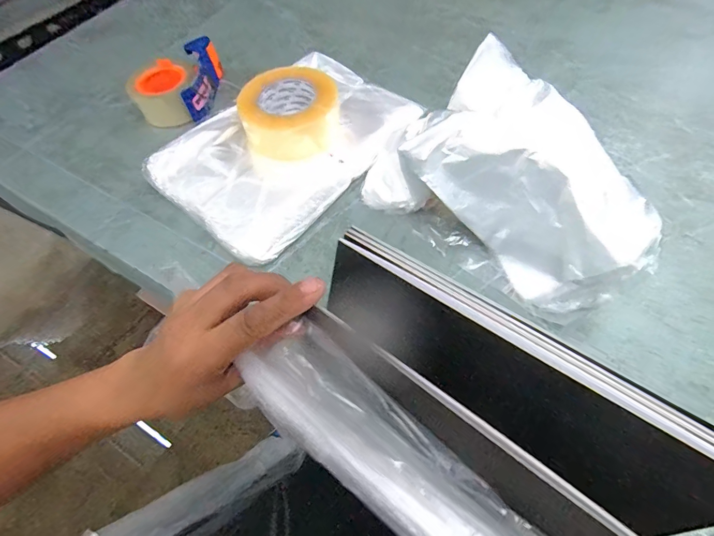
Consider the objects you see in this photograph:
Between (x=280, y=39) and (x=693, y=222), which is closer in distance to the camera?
(x=693, y=222)

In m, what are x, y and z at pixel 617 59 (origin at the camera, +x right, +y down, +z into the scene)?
(0.456, -0.364, 0.674)

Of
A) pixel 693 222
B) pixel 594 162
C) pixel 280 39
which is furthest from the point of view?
pixel 280 39

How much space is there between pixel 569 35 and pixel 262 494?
88.7 cm

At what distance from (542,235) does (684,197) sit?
0.242 m

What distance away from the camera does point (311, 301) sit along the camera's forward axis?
20.9 cm

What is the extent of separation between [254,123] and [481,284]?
36.3 centimetres

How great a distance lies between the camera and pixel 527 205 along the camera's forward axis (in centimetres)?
41.0

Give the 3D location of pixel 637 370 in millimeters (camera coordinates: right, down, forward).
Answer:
(280, 103, 385)

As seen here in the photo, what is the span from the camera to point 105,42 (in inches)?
36.08

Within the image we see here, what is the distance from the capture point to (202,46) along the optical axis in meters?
0.649

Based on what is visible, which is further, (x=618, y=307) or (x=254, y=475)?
(x=618, y=307)

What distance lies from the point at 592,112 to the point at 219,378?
0.646 metres

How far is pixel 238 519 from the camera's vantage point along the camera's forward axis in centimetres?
29.2

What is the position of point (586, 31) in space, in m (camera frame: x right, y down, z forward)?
(0.443, -0.456, 0.742)

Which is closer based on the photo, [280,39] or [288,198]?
[288,198]

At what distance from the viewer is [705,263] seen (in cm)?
44.6

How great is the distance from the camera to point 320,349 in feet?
0.748

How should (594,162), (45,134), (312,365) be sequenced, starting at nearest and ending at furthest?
1. (312,365)
2. (594,162)
3. (45,134)

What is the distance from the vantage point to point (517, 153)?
0.388m

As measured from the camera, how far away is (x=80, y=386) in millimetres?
259

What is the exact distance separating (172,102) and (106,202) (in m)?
0.189

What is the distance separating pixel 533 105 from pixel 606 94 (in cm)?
30.7
